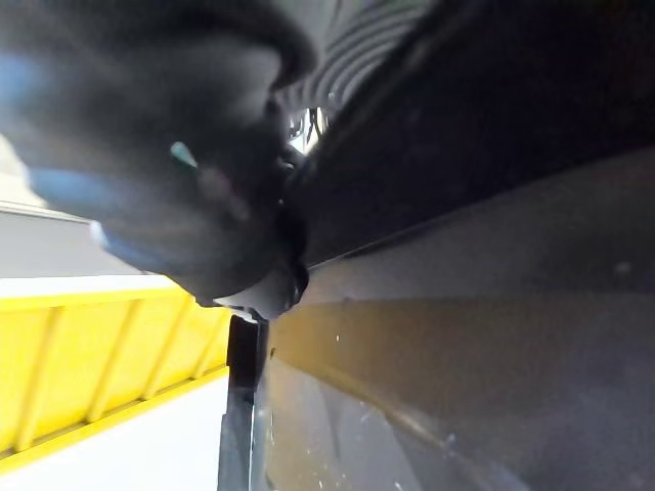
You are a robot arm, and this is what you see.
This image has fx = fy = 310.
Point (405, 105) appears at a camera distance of 5.2 cm.
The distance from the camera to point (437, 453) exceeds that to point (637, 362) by 2.5 cm.
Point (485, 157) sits 5.2 cm from the camera.
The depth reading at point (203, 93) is 5.1 cm.
